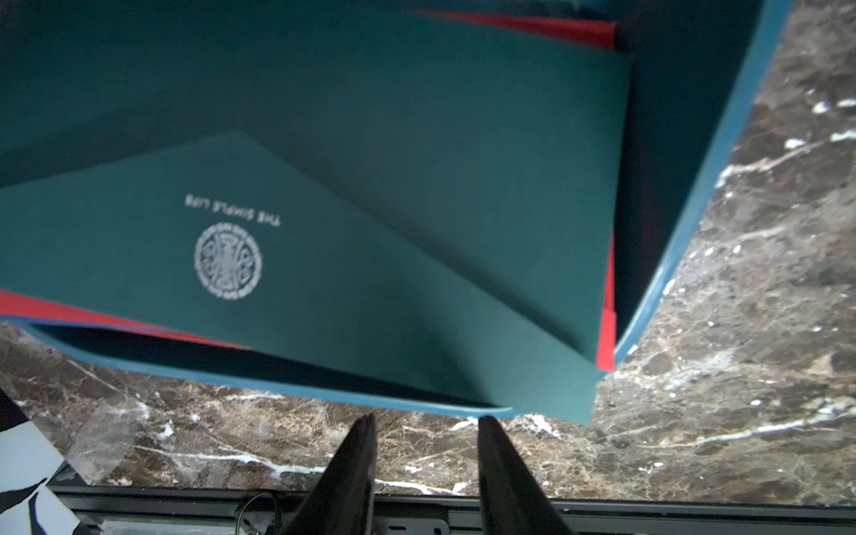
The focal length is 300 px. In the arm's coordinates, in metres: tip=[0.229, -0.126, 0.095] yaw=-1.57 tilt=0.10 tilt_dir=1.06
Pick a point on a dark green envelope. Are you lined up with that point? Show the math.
Dark green envelope: at (417, 143)
Where the gripper would land: (432, 289)
Offset right in the picture ≈ -0.002 m
Offset up in the picture ≈ 0.078 m
Picture right, in the arm's axes = (cos(yaw), sin(yaw)) = (cos(-1.57), sin(-1.57)) = (0.001, -1.000)
Picture up, in the arm's axes = (-sin(yaw), cos(yaw)) = (1.000, 0.001)
Move = offset right × picture right + offset up × picture up = -0.002 × (0.001, -1.000) + 0.078 × (1.000, 0.001) = (0.078, 0.002) m
New position = tip + move = (0.229, -0.126) + (0.078, 0.002) = (0.307, -0.124) m
Length of the move = √(0.078² + 0.002²) = 0.078 m
Lined up (within 0.02 m)? 0.078 ≥ 0.02, so no
